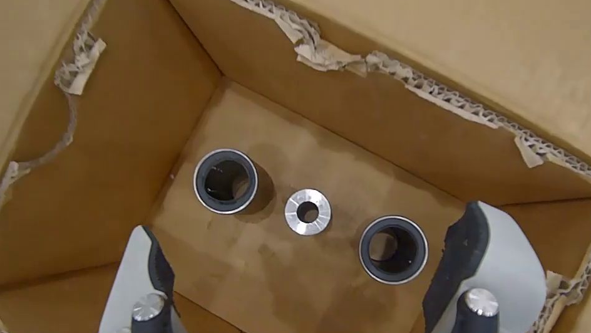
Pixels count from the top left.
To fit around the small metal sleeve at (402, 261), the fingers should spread 5.2 cm.
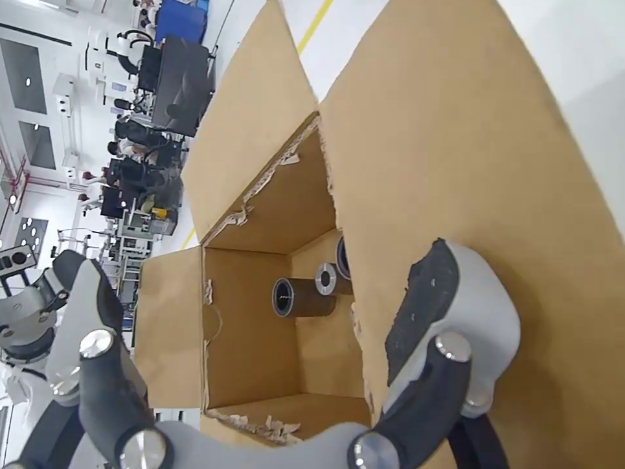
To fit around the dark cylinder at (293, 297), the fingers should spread 4.8 cm.
